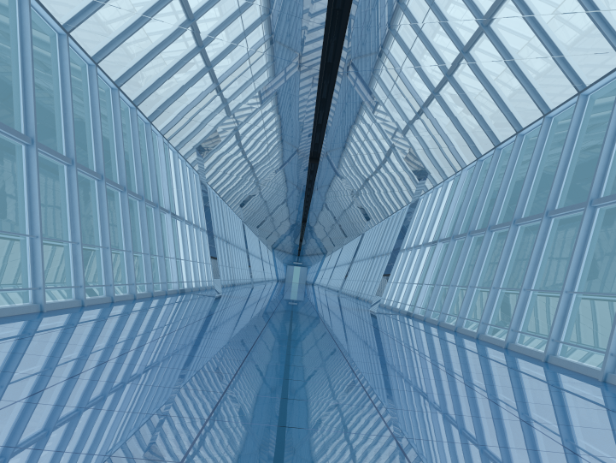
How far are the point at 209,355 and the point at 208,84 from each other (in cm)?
714

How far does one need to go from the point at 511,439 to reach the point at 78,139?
27399 mm

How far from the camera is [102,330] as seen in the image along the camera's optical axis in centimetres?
881

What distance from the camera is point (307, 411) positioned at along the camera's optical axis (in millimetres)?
4930

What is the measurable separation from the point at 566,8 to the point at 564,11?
0.09m

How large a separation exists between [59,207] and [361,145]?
14.8m

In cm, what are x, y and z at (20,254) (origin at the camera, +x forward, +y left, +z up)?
(2688, 988, -61)

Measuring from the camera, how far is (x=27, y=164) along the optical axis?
35.2ft

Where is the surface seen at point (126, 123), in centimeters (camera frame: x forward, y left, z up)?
(3290, 811, 476)

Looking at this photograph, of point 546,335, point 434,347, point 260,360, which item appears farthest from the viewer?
point 546,335

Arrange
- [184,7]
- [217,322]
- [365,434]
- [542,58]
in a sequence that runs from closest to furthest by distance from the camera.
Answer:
[365,434] < [184,7] < [542,58] < [217,322]

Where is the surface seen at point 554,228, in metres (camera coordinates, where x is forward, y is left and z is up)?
(29.05, -9.71, 0.10)

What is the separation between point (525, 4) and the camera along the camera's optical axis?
7.83 meters

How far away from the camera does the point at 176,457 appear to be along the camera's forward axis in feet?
11.5

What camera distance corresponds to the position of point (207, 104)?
50.8 ft

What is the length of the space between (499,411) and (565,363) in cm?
476

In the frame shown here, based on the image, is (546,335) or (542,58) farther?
(546,335)

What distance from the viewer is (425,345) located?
11.6m

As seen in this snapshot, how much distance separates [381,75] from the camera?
34.6ft

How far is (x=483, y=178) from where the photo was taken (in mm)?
34838

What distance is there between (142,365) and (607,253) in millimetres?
26729

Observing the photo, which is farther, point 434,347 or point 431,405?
point 434,347

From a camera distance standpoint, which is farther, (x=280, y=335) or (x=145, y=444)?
(x=280, y=335)
